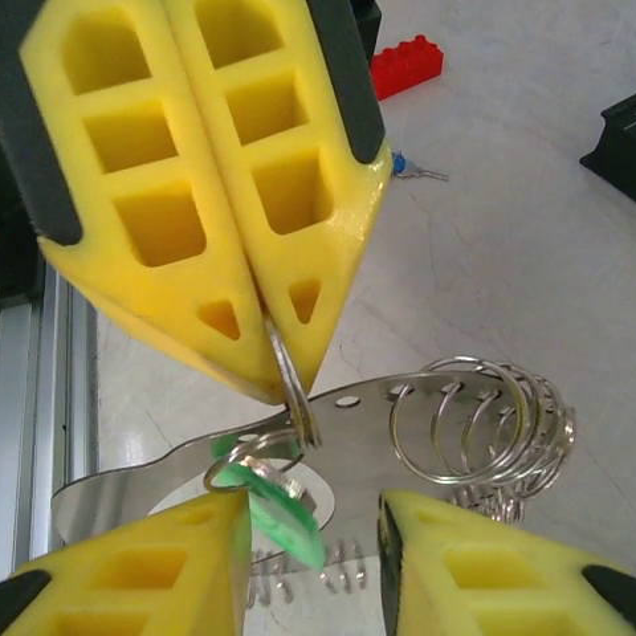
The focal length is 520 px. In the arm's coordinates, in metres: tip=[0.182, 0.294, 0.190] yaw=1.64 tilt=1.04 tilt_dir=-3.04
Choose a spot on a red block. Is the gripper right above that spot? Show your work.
Red block: pixel (406, 66)
Going straight down, the gripper lands at: (331, 603)
Gap right in the picture ≈ 0.072 m
Gap up in the picture ≈ 0.383 m
Picture right, in the arm's axes = (cos(yaw), sin(yaw)) = (cos(1.64), sin(1.64)) = (-0.069, 0.998)
Picture up, in the arm's axes = (-sin(yaw), cos(yaw)) = (-0.998, -0.069)
Move = gap right × picture right + gap up × picture up = 0.072 × (-0.069, 0.998) + 0.383 × (-0.998, -0.069) = (-0.387, 0.045) m
New position = tip + move = (0.182, 0.294) + (-0.387, 0.045) = (-0.205, 0.339) m
Length of the move = √((-0.387)² + 0.045²) = 0.390 m
Lined up (within 0.02 m)? 0.390 ≥ 0.02, so no
